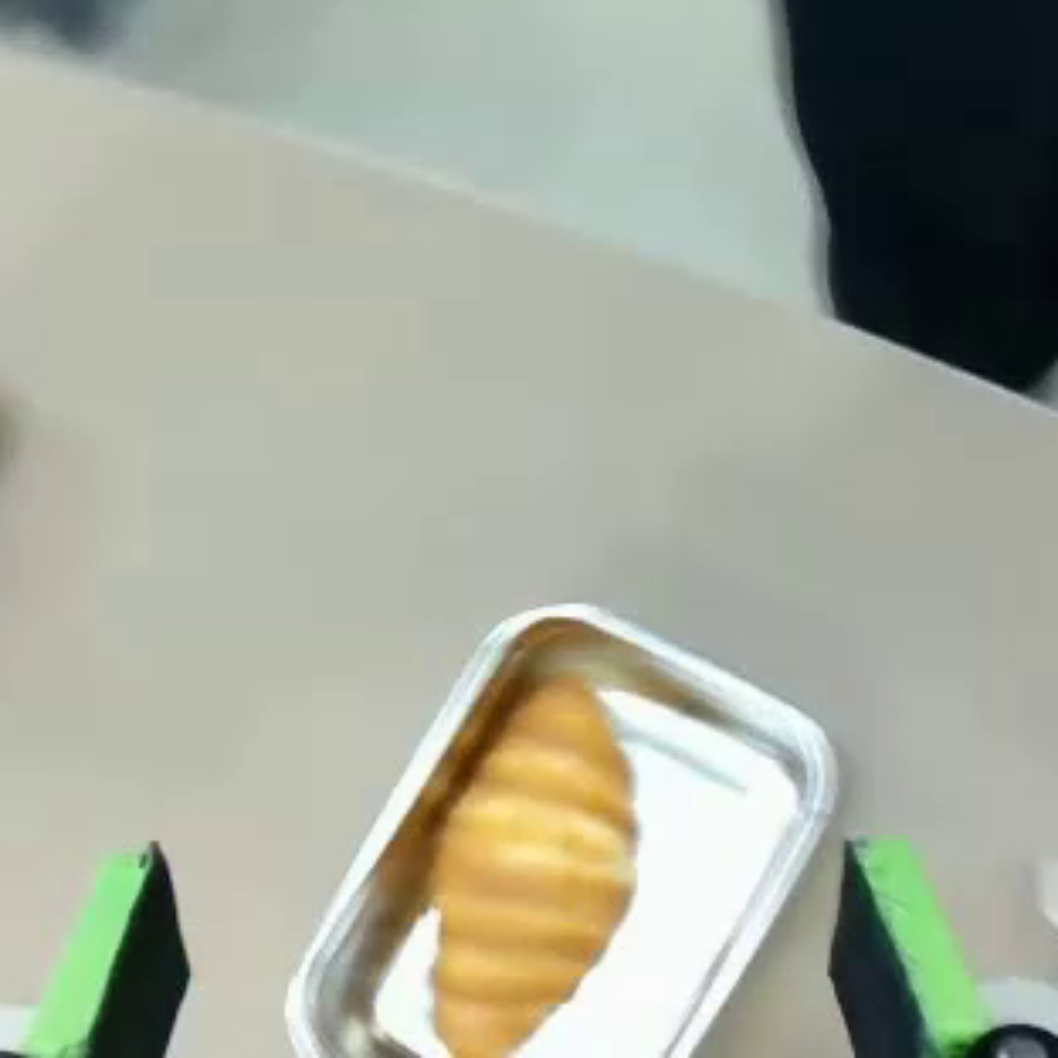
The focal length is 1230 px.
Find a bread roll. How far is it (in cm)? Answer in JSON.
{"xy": [530, 886], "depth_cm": 39.7}
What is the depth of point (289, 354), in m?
0.556
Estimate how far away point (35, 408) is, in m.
0.591
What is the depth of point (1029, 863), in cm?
38.8
